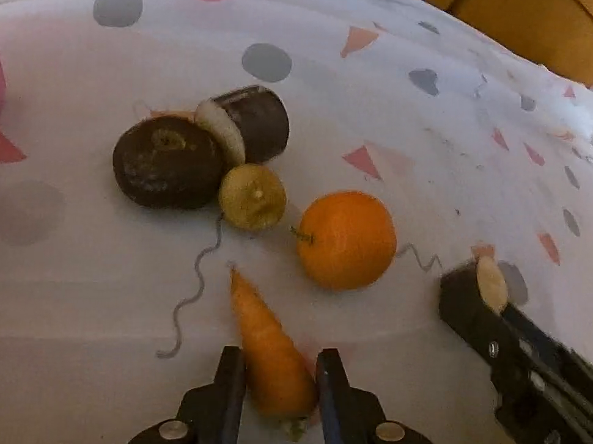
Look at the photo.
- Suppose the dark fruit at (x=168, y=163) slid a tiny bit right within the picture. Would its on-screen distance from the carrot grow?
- no
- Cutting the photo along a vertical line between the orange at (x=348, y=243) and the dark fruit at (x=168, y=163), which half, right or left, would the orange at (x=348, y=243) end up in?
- right
